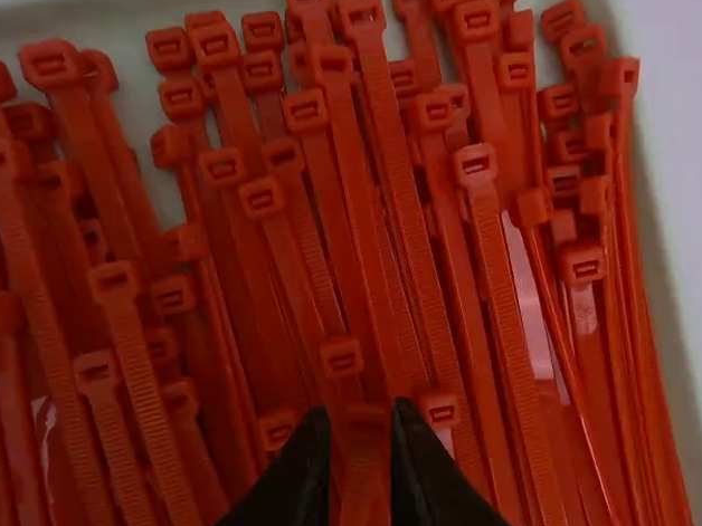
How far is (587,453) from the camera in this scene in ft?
0.351

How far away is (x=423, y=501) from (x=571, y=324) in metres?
0.062

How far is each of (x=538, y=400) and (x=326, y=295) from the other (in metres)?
0.057

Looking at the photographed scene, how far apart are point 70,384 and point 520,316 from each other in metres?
0.101

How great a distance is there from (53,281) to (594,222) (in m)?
0.122

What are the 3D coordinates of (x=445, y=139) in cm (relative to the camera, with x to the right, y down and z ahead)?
(2.2, -2.9, 10.2)

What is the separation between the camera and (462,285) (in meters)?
0.101

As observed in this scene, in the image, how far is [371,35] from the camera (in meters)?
0.097

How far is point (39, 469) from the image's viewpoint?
0.095 meters

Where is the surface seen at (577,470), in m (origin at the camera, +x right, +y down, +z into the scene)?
(0.057, 0.052, 0.107)

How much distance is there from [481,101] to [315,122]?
0.130 ft

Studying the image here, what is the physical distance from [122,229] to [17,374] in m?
0.037

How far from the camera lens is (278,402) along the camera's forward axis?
0.333 feet

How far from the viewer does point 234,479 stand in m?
0.062

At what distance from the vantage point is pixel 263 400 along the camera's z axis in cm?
10.2

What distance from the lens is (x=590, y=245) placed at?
9.9cm

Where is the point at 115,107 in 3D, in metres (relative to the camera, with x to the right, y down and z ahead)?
(-0.054, -0.035, 0.100)

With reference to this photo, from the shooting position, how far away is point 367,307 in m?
0.100
